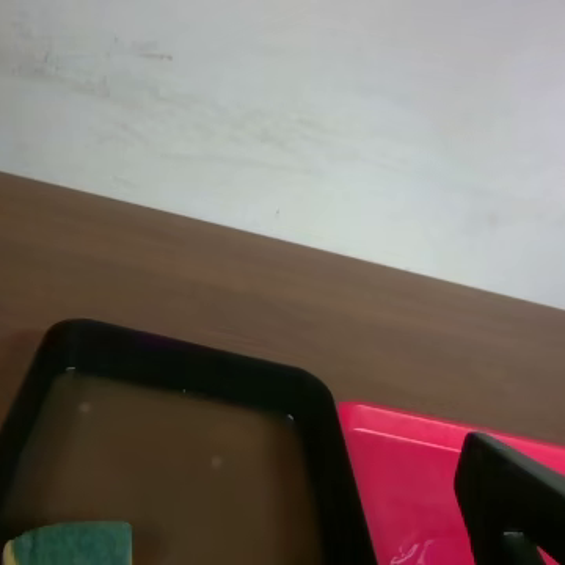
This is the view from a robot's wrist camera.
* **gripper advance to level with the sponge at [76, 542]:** 7.4 cm
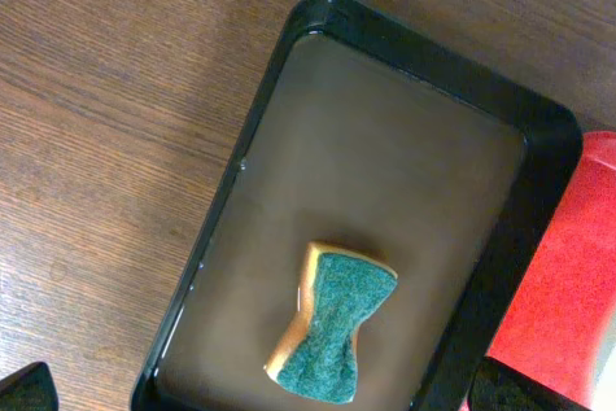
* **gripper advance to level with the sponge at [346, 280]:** 14.2 cm
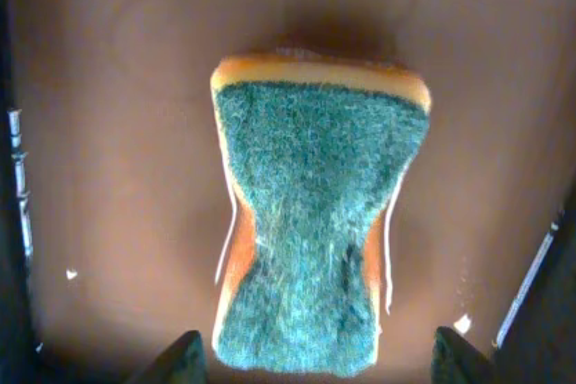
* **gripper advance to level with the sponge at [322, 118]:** 3.1 cm
